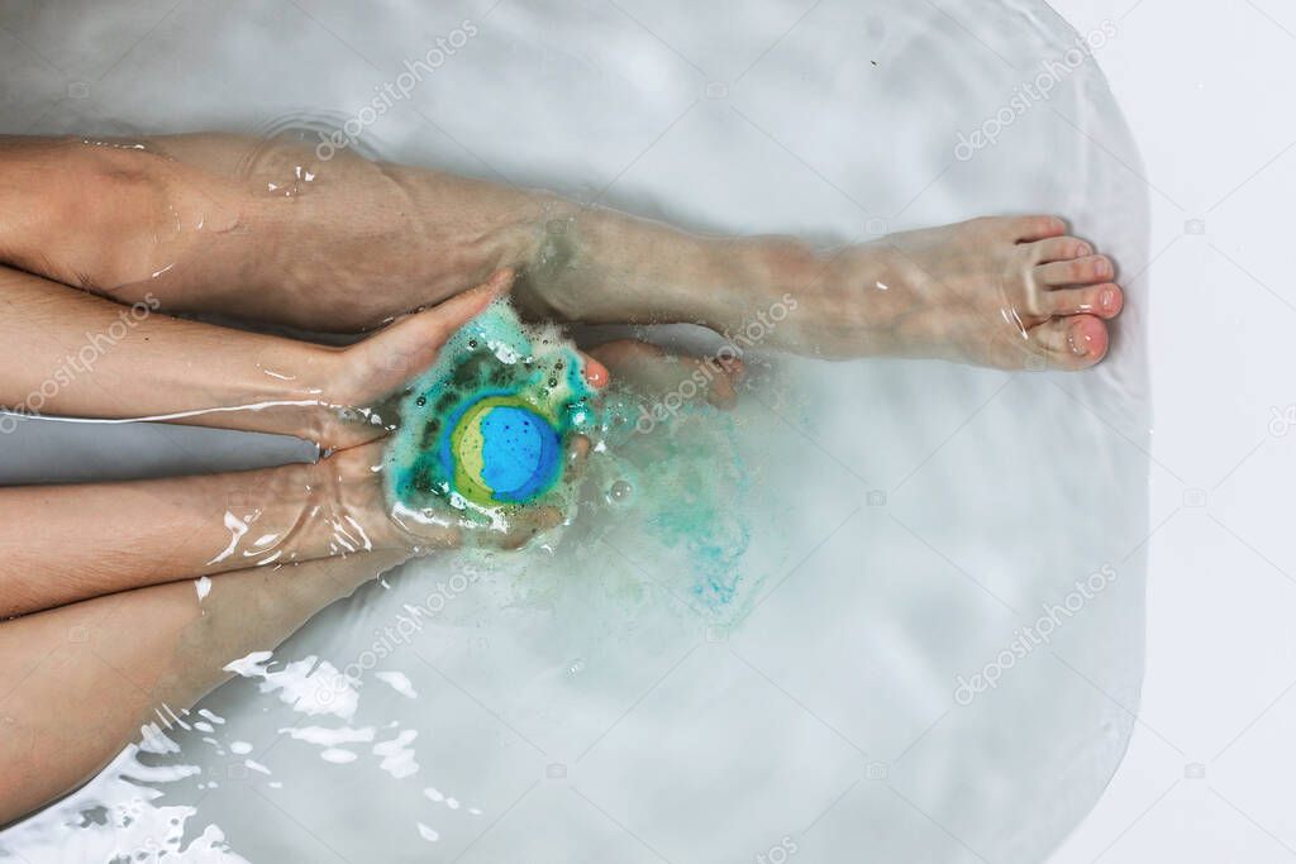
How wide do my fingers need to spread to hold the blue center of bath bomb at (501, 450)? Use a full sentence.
The real-world width of the blue center of bath bomb at (501, 450) is close to 6.5 centimeters.
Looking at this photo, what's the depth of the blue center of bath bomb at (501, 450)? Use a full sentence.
From the lens, the blue center of bath bomb at (501, 450) is about 77.8 centimeters away.
